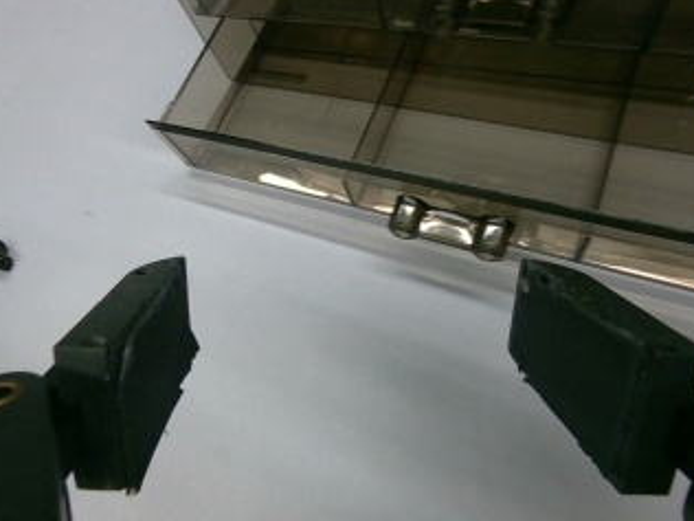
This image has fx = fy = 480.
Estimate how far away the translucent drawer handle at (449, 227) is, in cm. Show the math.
Physical size ≈ 3.2 cm
Endpoints: (393, 213), (506, 241)
Size in pixels = sqrt((506 - 393)^2 + (241 - 213)^2) = 116 px
Depth = focal length * physical size / size in pixels = 480 * 3.2 / 116 = 13.2 cm
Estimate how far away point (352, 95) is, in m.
0.189
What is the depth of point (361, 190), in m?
0.160
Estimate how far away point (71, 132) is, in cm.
23.6
